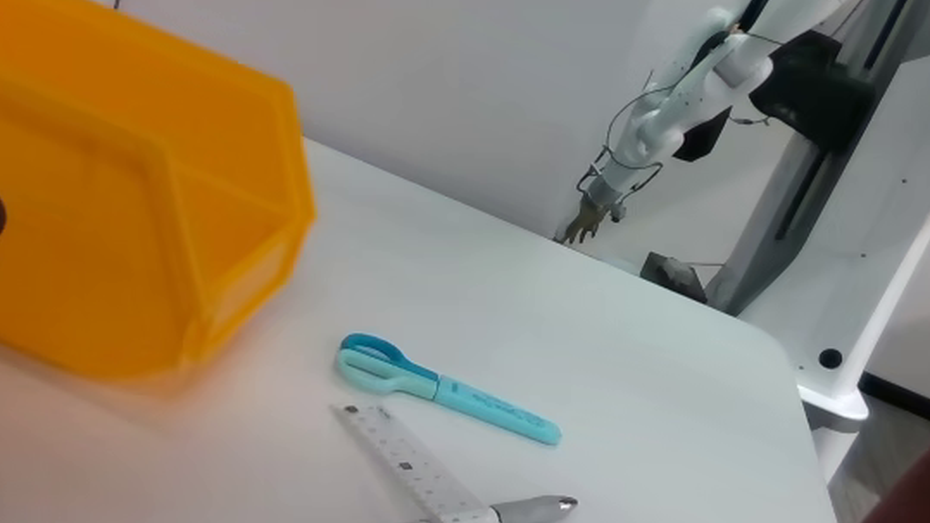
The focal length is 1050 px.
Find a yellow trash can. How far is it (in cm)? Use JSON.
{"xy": [131, 221], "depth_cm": 41.5}
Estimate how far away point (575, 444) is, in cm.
56.0
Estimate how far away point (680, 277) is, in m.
2.489
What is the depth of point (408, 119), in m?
0.872
